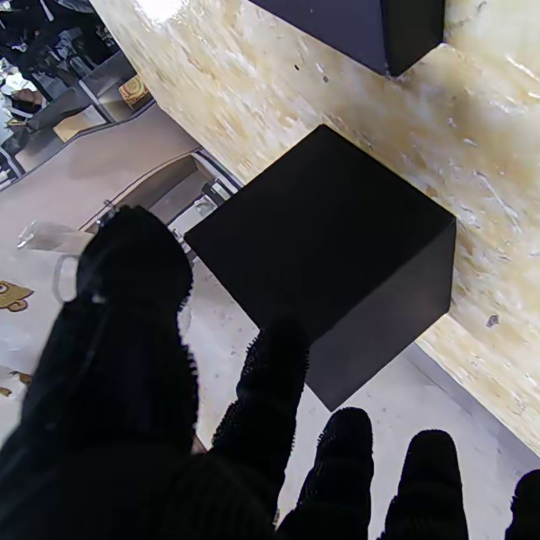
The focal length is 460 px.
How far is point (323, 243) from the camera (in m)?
0.322
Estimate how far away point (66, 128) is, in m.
1.096
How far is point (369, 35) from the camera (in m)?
0.192
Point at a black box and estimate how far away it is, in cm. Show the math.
Pixel: (325, 247)
Endpoints: (257, 324), (415, 188)
Size in the image = sqrt((415 - 257)^2 + (324 - 188)^2) = 208 px
True size: about 14.6 cm
Distance = focal length * true size / size in the image = 460 * 14.6 / 208 = 32.3 cm
